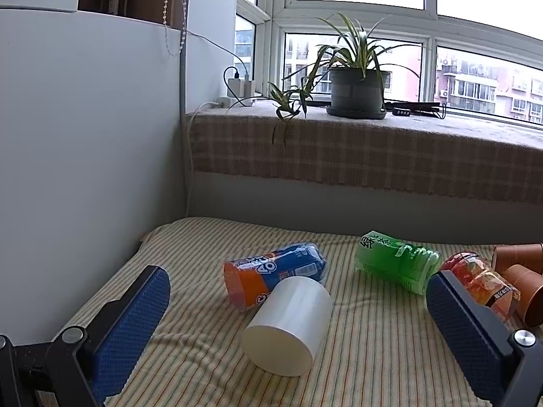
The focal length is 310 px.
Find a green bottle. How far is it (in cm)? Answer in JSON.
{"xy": [398, 260], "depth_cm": 39.6}
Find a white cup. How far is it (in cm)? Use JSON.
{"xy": [290, 332], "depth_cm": 25.0}
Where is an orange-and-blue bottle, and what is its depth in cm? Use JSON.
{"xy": [272, 270], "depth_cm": 35.7}
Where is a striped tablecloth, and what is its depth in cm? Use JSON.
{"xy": [385, 399], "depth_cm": 23.5}
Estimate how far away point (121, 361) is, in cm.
6.8
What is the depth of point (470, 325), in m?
0.074
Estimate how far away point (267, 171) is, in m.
0.666
